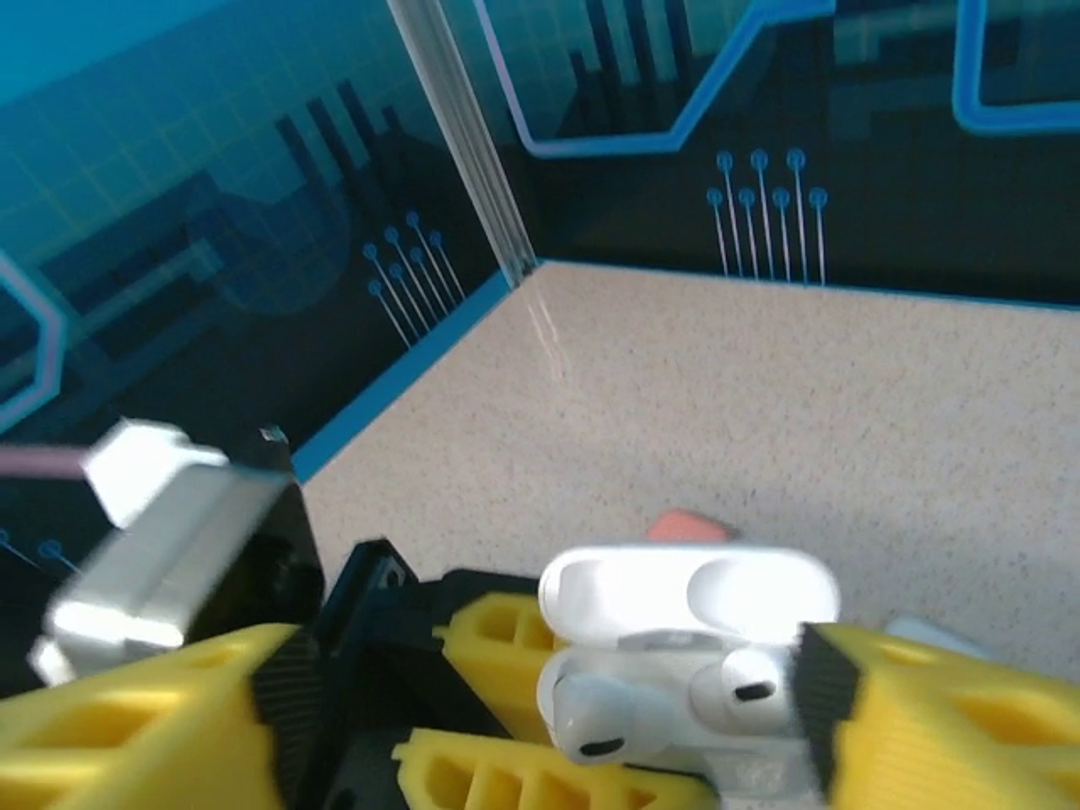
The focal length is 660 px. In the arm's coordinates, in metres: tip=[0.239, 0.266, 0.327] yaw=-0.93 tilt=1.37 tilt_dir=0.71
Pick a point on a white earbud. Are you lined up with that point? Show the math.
White earbud: pixel (739, 696)
Where the gripper would land if lowered vertically: (642, 807)
Offset right in the image: about 0.023 m
Offset up in the image: about 0.012 m
Image right, in the arm's axes = (cos(yaw), sin(yaw)) = (cos(-0.93), sin(-0.93)) = (0.598, -0.802)
Image up, in the arm's axes = (-sin(yaw), cos(yaw)) = (0.802, 0.598)
Move = offset right * image right + offset up * image up = 0.023 * (0.598, -0.802) + 0.012 * (0.802, 0.598) = (0.023, -0.011) m
New position = tip + move = (0.239, 0.266) + (0.023, -0.011) = (0.262, 0.255) m
Distance to move = sqrt(0.023^2 + (-0.011)^2) = 0.025 m
Lined up (within 0.02 m)? 0.025 >= 0.02, so no
